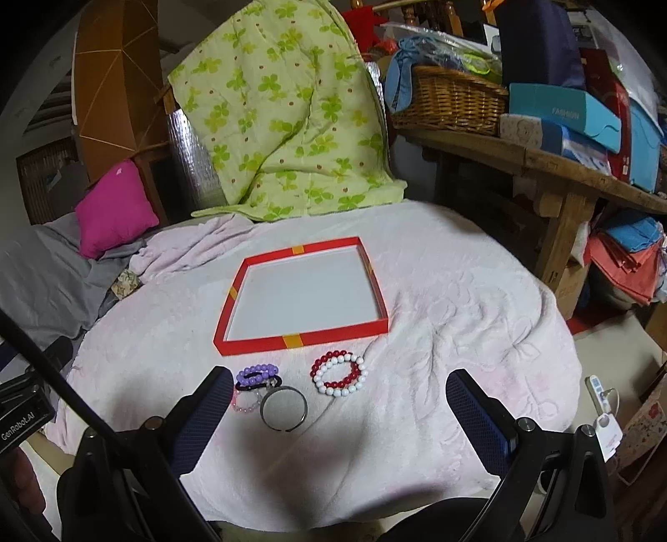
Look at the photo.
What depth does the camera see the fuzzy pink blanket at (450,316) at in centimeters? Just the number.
37.6
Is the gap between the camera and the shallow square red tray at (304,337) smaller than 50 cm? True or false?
True
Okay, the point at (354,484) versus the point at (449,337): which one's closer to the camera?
point at (354,484)
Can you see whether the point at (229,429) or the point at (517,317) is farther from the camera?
point at (517,317)
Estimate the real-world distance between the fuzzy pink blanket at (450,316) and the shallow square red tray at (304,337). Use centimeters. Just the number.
22.7
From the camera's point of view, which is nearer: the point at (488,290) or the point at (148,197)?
point at (488,290)
